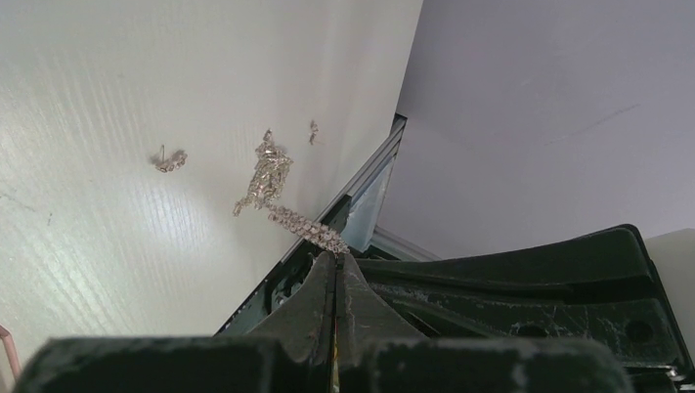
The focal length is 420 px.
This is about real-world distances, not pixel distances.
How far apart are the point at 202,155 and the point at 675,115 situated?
0.605 meters

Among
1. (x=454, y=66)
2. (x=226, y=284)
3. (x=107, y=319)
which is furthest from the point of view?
(x=454, y=66)

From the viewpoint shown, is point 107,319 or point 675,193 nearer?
point 107,319

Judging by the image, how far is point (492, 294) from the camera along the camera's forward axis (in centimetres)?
15.7

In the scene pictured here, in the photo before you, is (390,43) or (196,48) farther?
(390,43)

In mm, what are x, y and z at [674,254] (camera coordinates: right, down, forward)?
(120, 21, 155)

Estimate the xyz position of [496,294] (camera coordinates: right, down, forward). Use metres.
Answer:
(0.056, 0.037, 0.157)

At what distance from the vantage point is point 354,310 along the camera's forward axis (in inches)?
3.50

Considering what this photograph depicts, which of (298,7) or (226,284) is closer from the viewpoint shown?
(298,7)

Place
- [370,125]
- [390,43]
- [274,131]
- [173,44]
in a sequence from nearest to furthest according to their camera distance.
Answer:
1. [173,44]
2. [274,131]
3. [390,43]
4. [370,125]

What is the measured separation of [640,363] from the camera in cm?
13.4

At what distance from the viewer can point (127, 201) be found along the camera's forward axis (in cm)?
23.2

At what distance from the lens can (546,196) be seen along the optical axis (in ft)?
2.350

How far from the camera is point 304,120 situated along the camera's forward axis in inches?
15.36

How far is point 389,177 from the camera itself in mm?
836

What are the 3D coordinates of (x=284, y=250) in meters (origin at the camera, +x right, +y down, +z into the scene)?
(-0.074, 0.064, 0.492)

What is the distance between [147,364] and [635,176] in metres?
0.746

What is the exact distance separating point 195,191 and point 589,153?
0.593m

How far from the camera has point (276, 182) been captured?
386 mm

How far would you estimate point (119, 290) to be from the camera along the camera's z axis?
0.256 meters

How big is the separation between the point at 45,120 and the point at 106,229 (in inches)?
2.91

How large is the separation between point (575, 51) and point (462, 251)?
0.437 metres

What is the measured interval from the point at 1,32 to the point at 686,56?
659 millimetres
